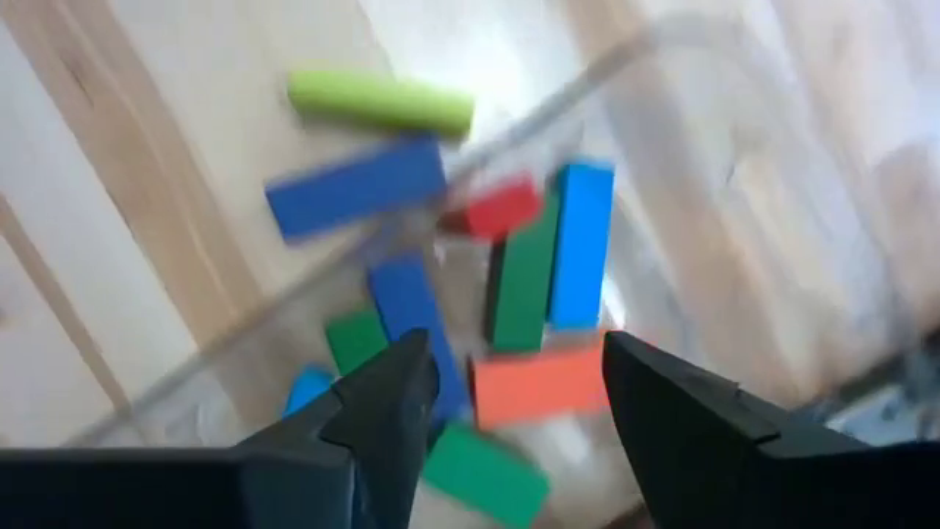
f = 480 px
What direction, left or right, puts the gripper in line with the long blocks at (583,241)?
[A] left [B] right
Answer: B
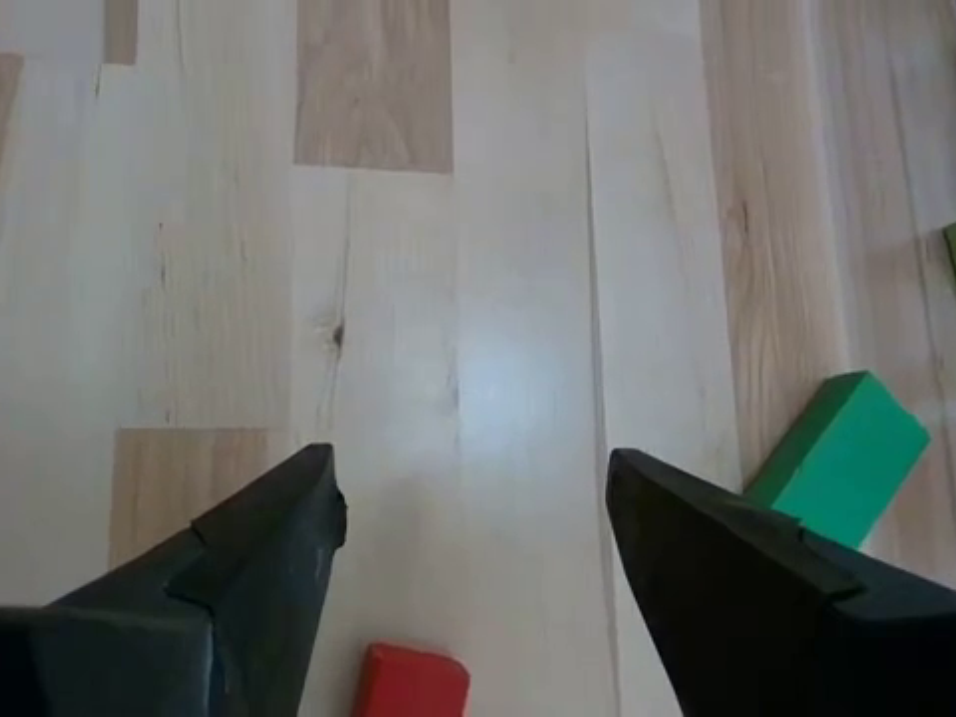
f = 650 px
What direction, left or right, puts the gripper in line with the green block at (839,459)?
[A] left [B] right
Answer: B
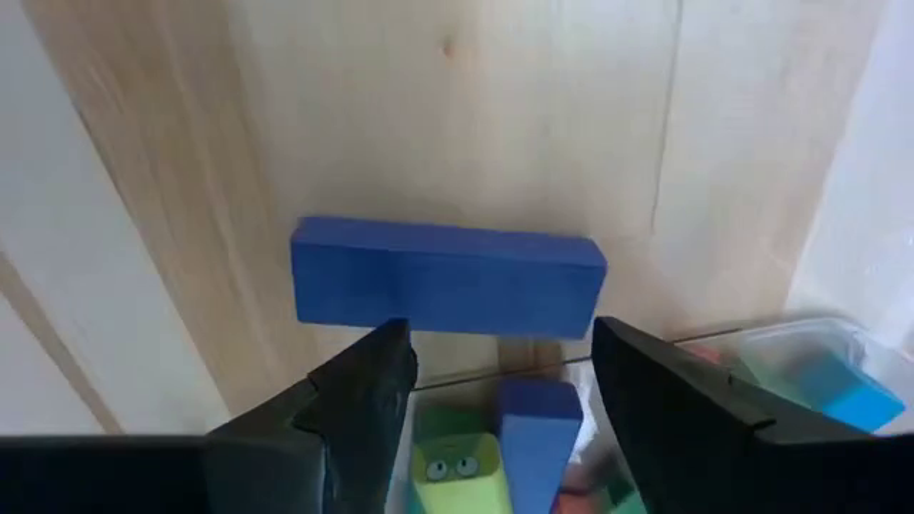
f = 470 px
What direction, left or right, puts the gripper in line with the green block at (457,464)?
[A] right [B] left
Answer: B
